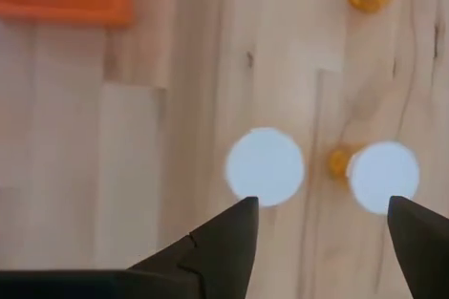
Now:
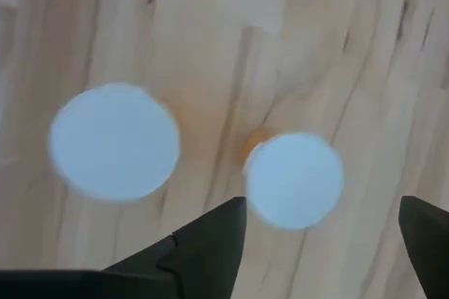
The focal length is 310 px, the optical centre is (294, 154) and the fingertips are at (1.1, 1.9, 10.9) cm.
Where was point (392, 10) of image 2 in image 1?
[426, 38]
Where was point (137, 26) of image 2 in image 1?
[243, 86]
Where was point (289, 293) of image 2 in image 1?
[379, 279]
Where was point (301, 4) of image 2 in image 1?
[355, 45]
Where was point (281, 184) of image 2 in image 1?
[376, 182]
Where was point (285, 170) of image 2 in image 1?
[377, 171]
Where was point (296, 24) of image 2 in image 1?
[354, 60]
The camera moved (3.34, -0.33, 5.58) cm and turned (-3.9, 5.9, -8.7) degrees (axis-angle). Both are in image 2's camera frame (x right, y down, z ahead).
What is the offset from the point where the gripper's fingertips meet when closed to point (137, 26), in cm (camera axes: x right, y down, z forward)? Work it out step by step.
Same point in image 1: (243, 86)
Lens distortion: small
Without the rotation = (243, 86) rotated by (3.9, -5.9, 8.7) degrees = (221, 52)
Disparity in x = 221 - 137 = 84 px
Pixels from centre = 221 - 294 = -73 px
Depth = (focal length * move right - pixels from centre * move ahead) / disparity = (310 * 3.34 - (-73) * 5.58) / 84 = (1035.4 - (-407.34)) / 84 = 1442.74 / 84 = 17.2 cm
Right of the camera = (x - centre x) * depth / focal length = (137 - 294) * 17.2 / 310 = -8.7 cm
Down from the camera = (y - centre y) * depth / focal length = (26 - 154) * 17.2 / 310 = -7.1 cm
From the fingertips = (right, down, depth) - fingertips = (-8.7, -7.1, 17.2) - (1.1, 1.9, 10.9) = (-9.8, -9.0, 6.3) cm
Between the fingers? no
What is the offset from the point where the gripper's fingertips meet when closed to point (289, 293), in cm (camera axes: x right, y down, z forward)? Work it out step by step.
Same point in image 1: (379, 279)
Lens distortion: small
Without the rotation = (379, 279) rotated by (3.9, -5.9, 8.7) degrees = (327, 261)
Disparity in x = 327 - 289 = 38 px
Pixels from centre = 327 - 294 = 33 px
Depth = (focal length * move right - pixels from centre * move ahead) / disparity = (310 * 3.34 - 33 * 5.58) / 38 = (1035.4 - 184.14) / 38 = 851.26 / 38 = 22.4 cm
Right of the camera = (x - centre x) * depth / focal length = (289 - 294) * 22.4 / 310 = -0.4 cm
Down from the camera = (y - centre y) * depth / focal length = (293 - 154) * 22.4 / 310 = 10.0 cm
From the fingertips = (right, down, depth) - fingertips = (-0.4, 10.0, 22.4) - (1.1, 1.9, 10.9) = (-1.5, 8.1, 11.5) cm
Between the fingers? no
